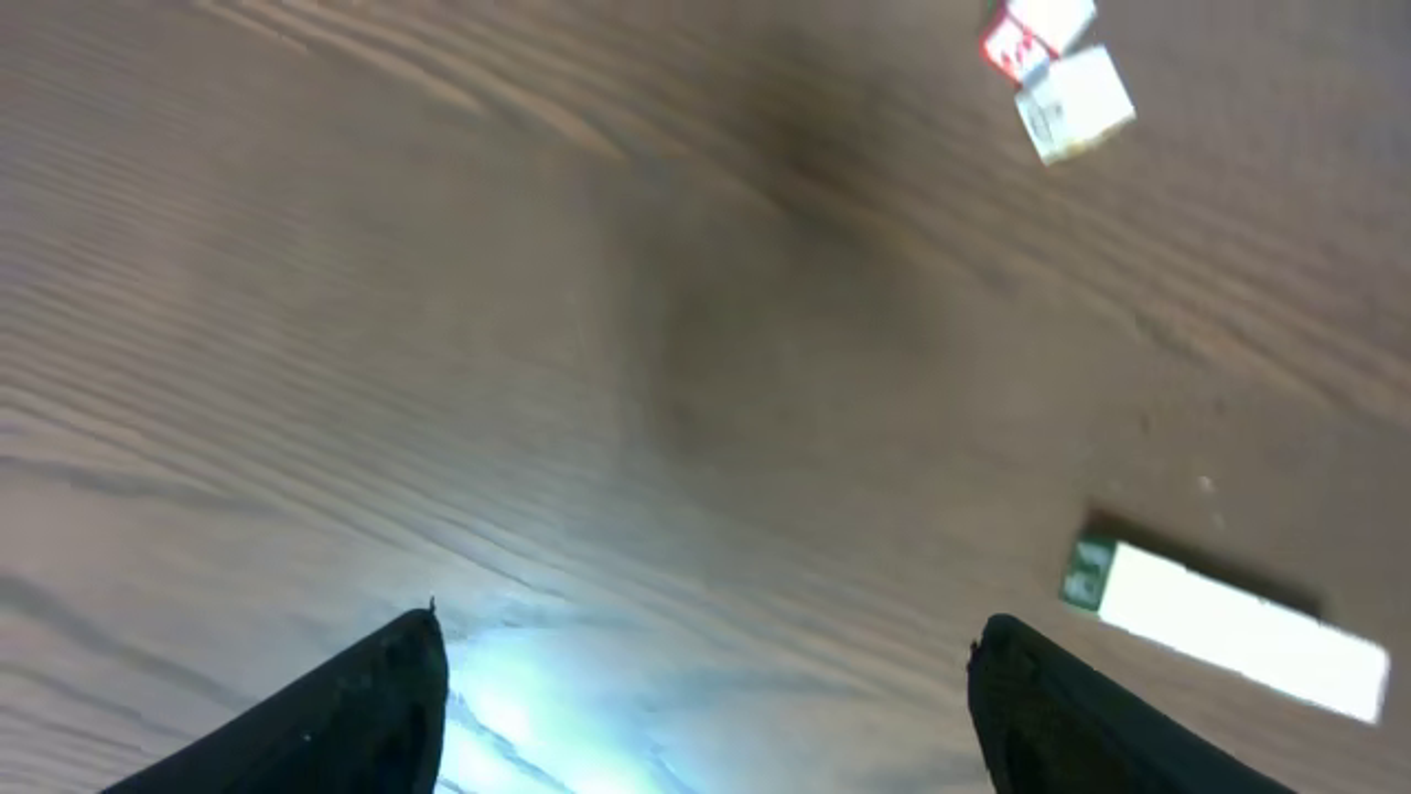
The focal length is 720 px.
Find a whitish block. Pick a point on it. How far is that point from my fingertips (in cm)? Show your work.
Where the fingertips would meet: pixel (702, 652), depth ≈ 9.5 cm
Whitish block: pixel (1074, 102), depth ≈ 29.8 cm
Ahead = object depth − fingertip depth = 29.8 − 9.5 = 20.3 cm
Right of the fingertips ≈ 15.4 cm
Down from the fingertips ≈ -15.8 cm
Total distance = √(ahead² + right² + down²) = √(20.3² + 15.4² + (-15.8)²) = 30.0 cm
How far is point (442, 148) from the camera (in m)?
0.301
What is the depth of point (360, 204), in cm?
29.5
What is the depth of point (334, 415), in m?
0.284
